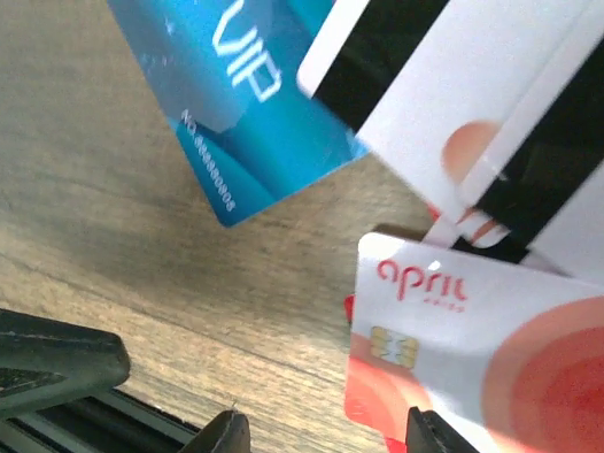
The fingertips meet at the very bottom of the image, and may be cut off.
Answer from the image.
> What is the depth gap between the gripper fingertips and the card at x=219, y=60, along the approach direction only, in m? Answer in JSON.
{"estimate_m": 0.042}
> The card at x=219, y=60: lateral and vertical shift needed to align the TCP, in m? Answer in JSON. Use signs: + is right and up.
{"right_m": -0.025, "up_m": 0.073}
